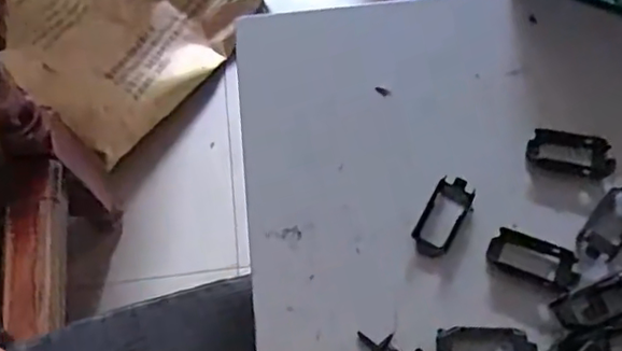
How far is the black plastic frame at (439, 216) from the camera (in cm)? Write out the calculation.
Edge pixels: (464, 179), (423, 255)
True size ≈ 5.0 cm
Size in pixels = √((464 - 423)² + (255 - 179)²) = 86 px
Focal length ≈ 650 px
Depth = focal length × true size / size in pixels = 650 × 5.0 / 86 = 37.8 cm
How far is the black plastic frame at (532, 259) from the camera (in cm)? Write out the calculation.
Edge pixels: (489, 243), (579, 277)
True size ≈ 5.4 cm
Size in pixels = √((579 - 489)² + (277 - 243)²) = 96 px
Depth = focal length × true size / size in pixels = 650 × 5.4 / 96 = 36.6 cm
